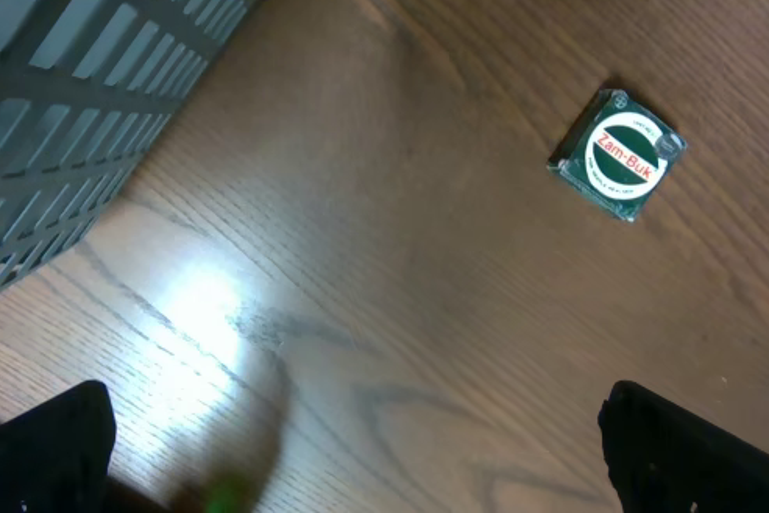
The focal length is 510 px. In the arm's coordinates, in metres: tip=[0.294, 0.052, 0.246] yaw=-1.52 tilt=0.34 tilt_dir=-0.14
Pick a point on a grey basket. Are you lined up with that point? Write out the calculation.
Grey basket: at (11, 109)
Where the gripper would land: (326, 236)
Gap right in the image ≈ -0.092 m
Gap up in the image ≈ 0.062 m
Image right, in the arm's axes = (cos(yaw), sin(yaw)) = (cos(-1.52), sin(-1.52)) = (0.051, -0.999)
Image up, in the arm's axes = (-sin(yaw), cos(yaw)) = (0.999, 0.051)
Move = gap right × image right + gap up × image up = -0.092 × (0.051, -0.999) + 0.062 × (0.999, 0.051) = (0.057, 0.095) m
Target = tip + move = (0.294, 0.052) + (0.057, 0.095) = (0.351, 0.147) m
Distance to move = √(0.057² + 0.095²) = 0.111 m
Lined up (within 0.02 m)? 0.111 ≥ 0.02, so no
